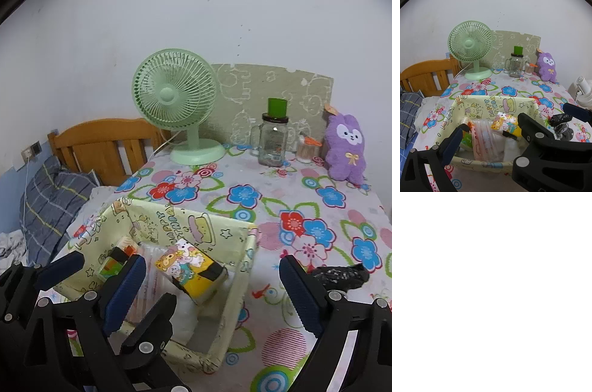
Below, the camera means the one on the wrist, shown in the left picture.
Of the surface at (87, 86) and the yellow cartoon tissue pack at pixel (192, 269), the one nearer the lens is the yellow cartoon tissue pack at pixel (192, 269).
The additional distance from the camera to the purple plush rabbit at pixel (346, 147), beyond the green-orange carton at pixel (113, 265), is 16.3 centimetres.
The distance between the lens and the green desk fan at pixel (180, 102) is 39.0 centimetres.
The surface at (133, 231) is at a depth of 28.1 centimetres.
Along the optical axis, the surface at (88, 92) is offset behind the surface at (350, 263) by 47.7 centimetres.
